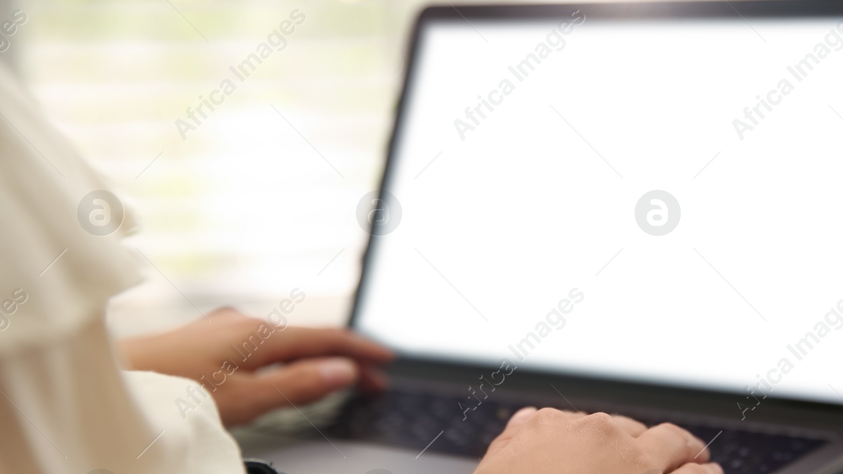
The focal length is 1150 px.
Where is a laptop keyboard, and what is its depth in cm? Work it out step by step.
Pixel: (489, 421)
Edges: (338, 416), (823, 443)
Size in the image = √((823 - 338)² + (443 - 416)²) = 486 px
True size ≈ 25.2 cm
Depth = focal length · true size / size in the image = 1150 · 25.2 / 486 = 59.6 cm
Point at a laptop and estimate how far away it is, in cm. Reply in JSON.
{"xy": [637, 242], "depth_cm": 62.2}
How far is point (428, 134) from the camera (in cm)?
68.6
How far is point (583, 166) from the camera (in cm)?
63.8
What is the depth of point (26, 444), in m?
0.362
